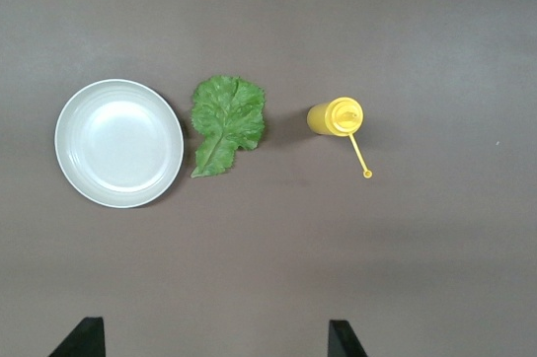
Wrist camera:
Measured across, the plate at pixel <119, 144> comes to 8.0 inches.
